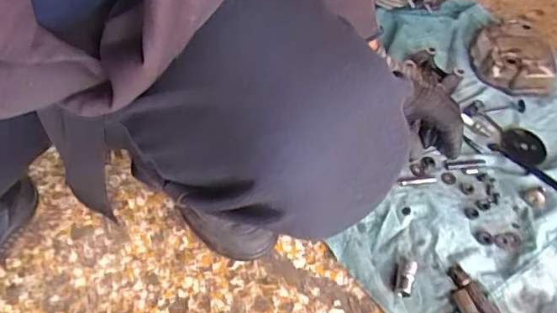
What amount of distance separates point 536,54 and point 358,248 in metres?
0.44

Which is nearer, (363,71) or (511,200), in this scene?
(363,71)

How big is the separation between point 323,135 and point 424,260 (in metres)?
0.41

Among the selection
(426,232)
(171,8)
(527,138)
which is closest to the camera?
(171,8)

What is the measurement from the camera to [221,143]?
10.59 inches

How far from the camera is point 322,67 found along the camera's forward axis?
0.887ft

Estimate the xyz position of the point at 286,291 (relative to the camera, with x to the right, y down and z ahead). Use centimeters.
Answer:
(0.8, 15.1, 58.2)

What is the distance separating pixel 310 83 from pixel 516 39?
2.257ft

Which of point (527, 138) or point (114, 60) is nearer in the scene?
point (114, 60)

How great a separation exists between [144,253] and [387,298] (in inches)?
11.00

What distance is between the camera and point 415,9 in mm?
913

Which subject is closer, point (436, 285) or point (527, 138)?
point (436, 285)

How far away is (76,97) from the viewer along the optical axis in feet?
0.92

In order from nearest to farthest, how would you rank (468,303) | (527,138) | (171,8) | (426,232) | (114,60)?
(171,8), (114,60), (468,303), (426,232), (527,138)

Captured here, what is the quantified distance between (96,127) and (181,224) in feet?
0.92

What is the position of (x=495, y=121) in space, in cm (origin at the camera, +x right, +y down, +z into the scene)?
(31.5, -5.1, 75.5)

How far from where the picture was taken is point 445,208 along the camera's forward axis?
66.0 centimetres

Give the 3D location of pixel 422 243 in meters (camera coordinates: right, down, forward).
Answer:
(0.173, 0.105, 0.628)

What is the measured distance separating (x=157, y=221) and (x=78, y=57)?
15.07 inches

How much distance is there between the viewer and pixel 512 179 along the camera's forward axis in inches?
27.70

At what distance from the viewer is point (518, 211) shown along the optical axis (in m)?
0.67

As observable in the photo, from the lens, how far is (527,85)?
0.79 metres

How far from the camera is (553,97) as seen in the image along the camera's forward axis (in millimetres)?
797
